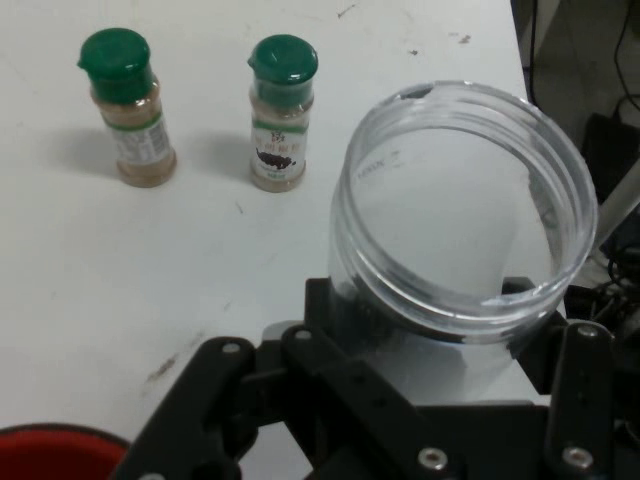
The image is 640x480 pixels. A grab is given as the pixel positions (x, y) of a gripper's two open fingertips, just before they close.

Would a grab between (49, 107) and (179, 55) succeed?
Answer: Yes

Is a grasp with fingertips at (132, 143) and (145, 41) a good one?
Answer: Yes

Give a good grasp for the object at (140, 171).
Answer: [[70, 101], [178, 80]]

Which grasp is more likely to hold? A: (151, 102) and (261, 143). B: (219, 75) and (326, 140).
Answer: B

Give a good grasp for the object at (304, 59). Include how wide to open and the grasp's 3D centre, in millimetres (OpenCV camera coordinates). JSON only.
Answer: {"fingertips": [[232, 94], [333, 99]], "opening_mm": 59, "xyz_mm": [-22, -84, 354]}

